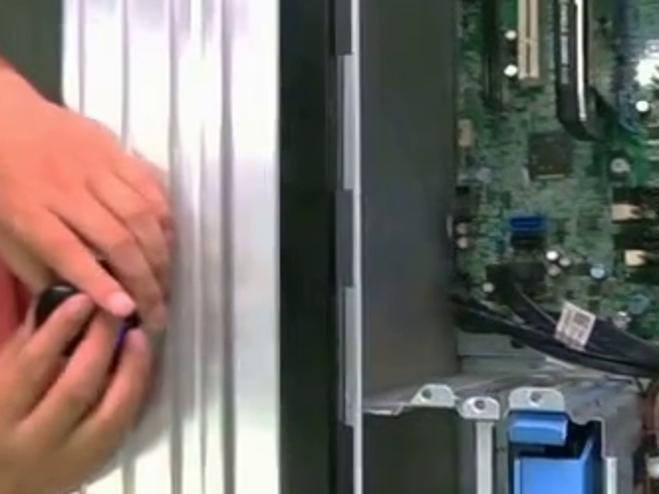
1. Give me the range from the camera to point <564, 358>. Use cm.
31.2 cm
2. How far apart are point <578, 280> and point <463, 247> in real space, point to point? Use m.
0.059 m
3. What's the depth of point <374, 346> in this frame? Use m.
0.293 m
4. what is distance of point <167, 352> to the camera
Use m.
0.511 m
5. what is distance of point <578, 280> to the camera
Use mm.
367 mm
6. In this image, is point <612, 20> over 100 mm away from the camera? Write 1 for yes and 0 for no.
1
